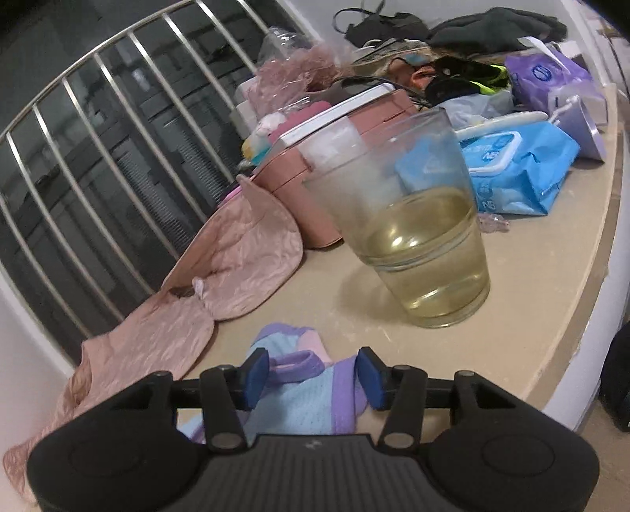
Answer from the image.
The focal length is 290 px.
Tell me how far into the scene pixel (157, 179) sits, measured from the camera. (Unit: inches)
approx. 31.2in
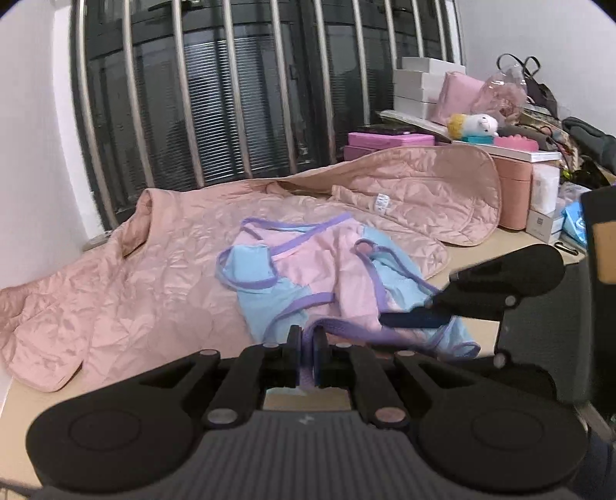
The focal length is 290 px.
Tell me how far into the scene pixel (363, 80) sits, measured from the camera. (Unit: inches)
approx. 29.4in
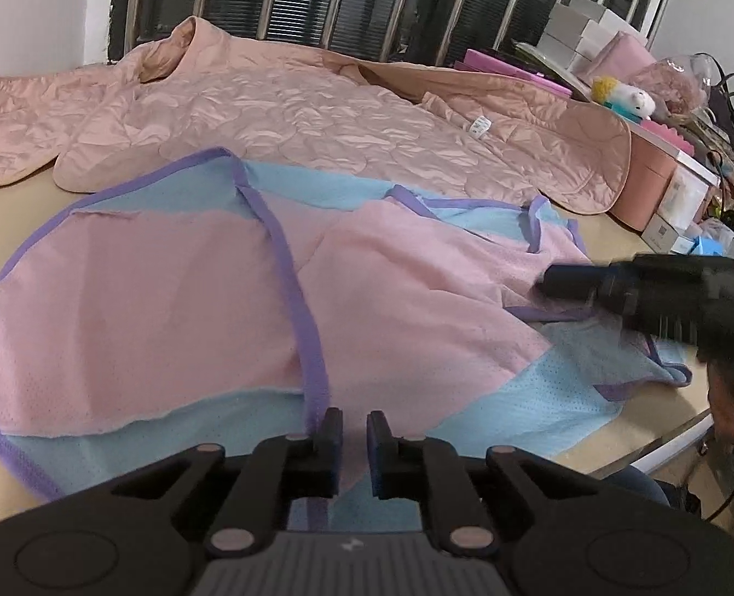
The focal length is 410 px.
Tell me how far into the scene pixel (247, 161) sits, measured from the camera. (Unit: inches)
approx. 12.5in
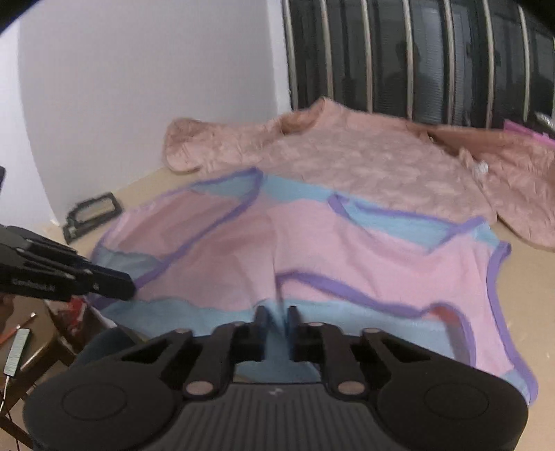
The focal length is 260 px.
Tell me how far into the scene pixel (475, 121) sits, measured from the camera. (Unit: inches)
approx. 22.5in
